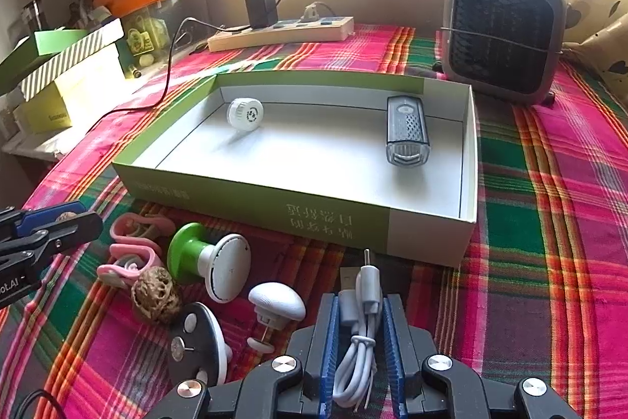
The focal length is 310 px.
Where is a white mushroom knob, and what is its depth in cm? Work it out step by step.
Pixel: (277, 303)
Edges: (248, 296), (282, 328)
Size in the image = √((282 − 248)² + (328 − 296)²) = 47 px
True size ≈ 1.9 cm
Depth = focal length × true size / size in the image = 310 × 1.9 / 47 = 12.5 cm
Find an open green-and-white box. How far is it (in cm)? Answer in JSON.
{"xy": [278, 204], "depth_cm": 15.0}
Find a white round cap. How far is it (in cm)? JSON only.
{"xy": [245, 113], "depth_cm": 22.6}
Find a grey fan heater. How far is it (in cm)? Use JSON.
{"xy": [503, 33], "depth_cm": 21.9}
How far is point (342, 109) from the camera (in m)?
0.26
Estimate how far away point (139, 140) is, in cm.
19.3
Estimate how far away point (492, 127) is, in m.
0.24
